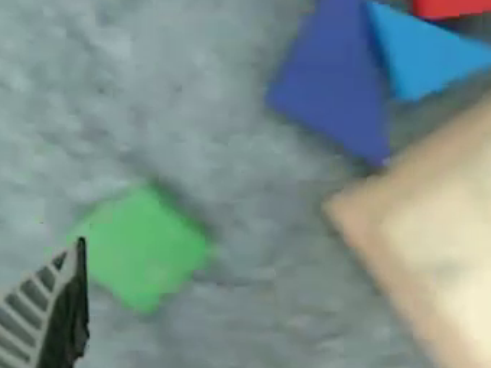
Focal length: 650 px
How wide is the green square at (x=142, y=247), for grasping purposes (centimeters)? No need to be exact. ~4cm
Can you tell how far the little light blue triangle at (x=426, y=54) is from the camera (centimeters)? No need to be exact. ~20cm
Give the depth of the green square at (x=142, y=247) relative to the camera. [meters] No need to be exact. ~0.21m
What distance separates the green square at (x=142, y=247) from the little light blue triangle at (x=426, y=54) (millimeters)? ~106mm
